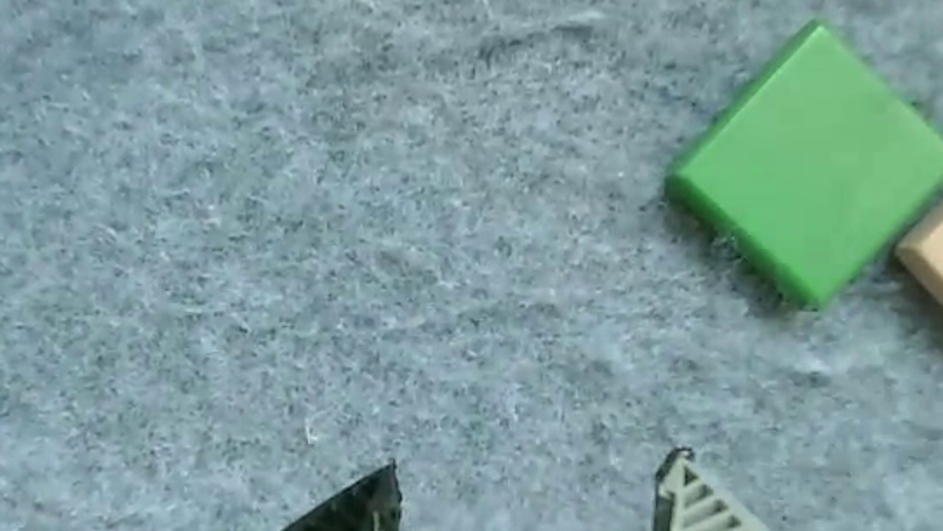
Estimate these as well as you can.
the green square @ (818, 164) width across (m) ... 0.035
viewer distance to the green square @ (818, 164) (m) ... 0.132
